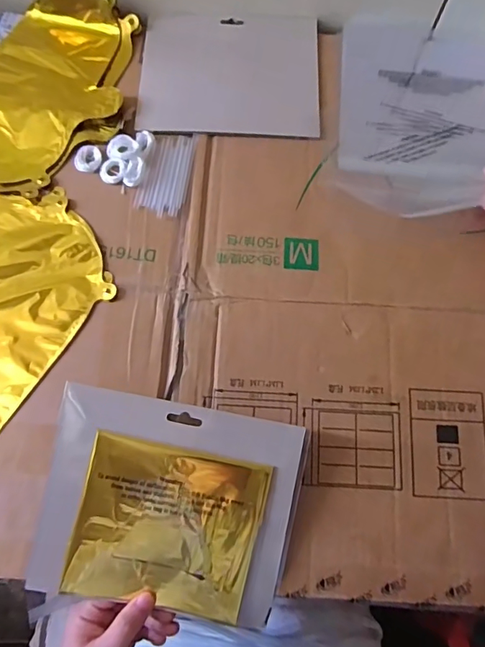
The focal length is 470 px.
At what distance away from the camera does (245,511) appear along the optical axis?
0.374 meters

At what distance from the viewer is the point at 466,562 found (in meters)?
0.384

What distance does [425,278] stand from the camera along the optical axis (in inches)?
17.43

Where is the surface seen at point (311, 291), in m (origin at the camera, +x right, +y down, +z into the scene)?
(0.065, -0.030, 0.438)

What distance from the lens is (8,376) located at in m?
0.413

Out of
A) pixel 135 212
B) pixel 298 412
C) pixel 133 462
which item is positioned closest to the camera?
pixel 133 462

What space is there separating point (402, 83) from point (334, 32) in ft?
0.333

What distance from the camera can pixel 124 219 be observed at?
18.18 inches

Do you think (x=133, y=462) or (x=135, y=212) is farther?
(x=135, y=212)

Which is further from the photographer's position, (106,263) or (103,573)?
(106,263)

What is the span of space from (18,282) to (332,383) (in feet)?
1.010

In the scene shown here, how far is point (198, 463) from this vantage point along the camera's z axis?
371 mm

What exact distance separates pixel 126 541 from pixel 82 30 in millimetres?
562

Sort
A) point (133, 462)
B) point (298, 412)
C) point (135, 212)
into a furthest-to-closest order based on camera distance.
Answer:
point (135, 212) → point (298, 412) → point (133, 462)

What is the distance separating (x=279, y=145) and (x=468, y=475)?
1.191 ft

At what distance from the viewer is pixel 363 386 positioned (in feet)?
1.366

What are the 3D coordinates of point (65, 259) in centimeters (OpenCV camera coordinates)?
(-17.0, -6.1, 44.5)

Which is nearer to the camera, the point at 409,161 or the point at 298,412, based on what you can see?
the point at 298,412

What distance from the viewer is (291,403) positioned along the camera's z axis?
0.413 metres

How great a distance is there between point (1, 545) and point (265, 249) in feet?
1.126

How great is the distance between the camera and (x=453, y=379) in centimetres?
42.1

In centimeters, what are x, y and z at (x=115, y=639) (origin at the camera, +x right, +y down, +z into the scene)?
(-9.7, 24.1, 35.5)

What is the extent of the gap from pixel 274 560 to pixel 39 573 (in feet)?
0.616
